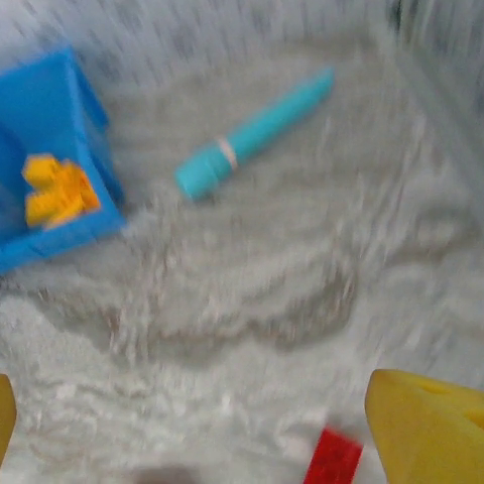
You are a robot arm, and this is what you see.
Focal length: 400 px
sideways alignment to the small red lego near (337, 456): Right by 12cm.
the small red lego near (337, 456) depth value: 31cm.
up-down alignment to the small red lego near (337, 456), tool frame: Down by 22cm.
